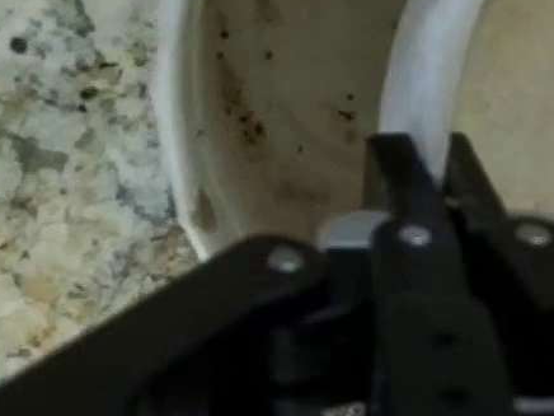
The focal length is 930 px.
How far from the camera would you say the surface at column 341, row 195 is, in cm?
Close to 28.9 cm.
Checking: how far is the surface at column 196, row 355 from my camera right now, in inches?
It's 4.1 in away.
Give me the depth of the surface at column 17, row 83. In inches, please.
9.6 in, roughly.
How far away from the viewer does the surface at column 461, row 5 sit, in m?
Close to 0.157 m.
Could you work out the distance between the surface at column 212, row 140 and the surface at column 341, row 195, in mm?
I'd say 70 mm.
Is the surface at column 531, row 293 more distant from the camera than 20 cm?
No.
